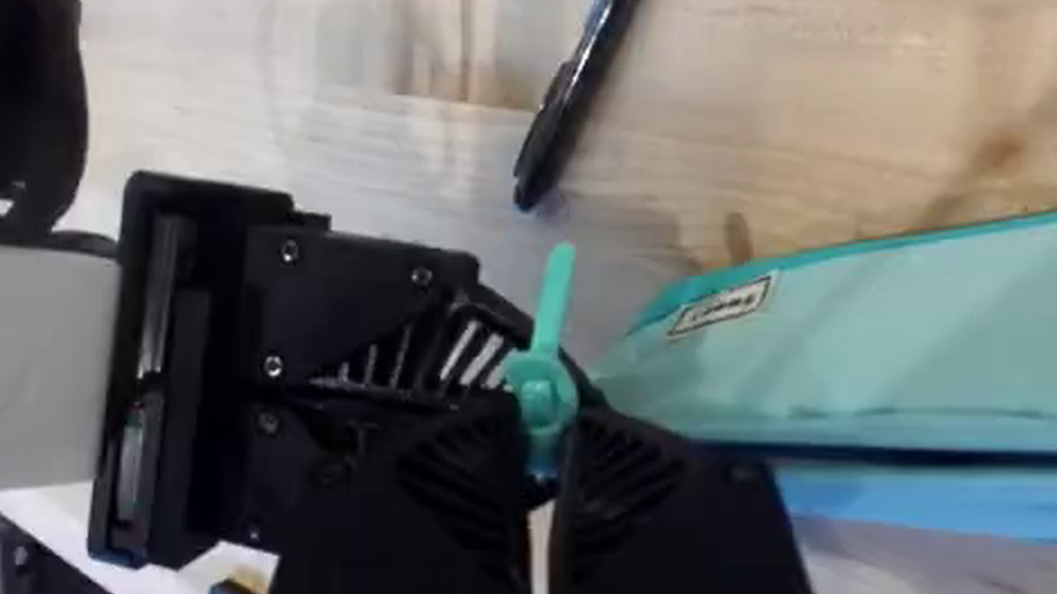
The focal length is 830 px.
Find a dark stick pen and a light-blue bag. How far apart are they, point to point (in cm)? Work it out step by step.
Dark stick pen: pixel (554, 134), depth ≈ 30.5 cm
Light-blue bag: pixel (976, 378), depth ≈ 17.9 cm
Offset in the image plane ≈ 12.3 cm
Depth offset = 30.5 - 17.9 = 12.6 cm
Total distance = √(offset in the image plane² + depth offset²) = √(12.3² + 12.6²) = 17.6 cm
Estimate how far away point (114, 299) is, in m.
0.200
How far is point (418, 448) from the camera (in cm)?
15.5
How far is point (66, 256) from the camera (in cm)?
19.1
